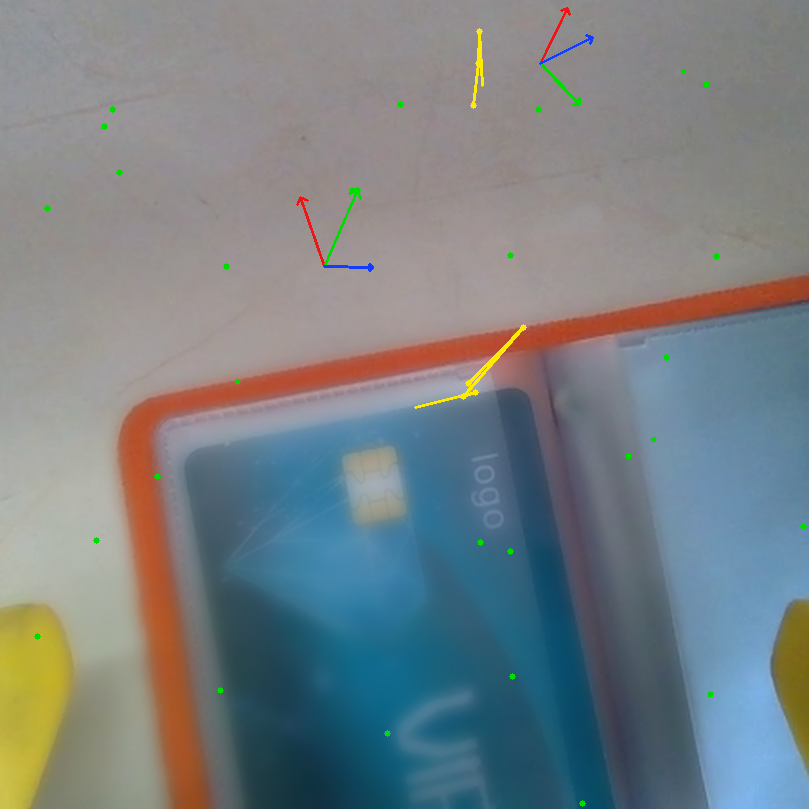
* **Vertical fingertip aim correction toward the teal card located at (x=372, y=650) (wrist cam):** Down
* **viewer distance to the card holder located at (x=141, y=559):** 11.3 centimetres
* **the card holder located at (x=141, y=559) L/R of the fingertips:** Left
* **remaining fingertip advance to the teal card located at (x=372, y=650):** 1.3 centimetres
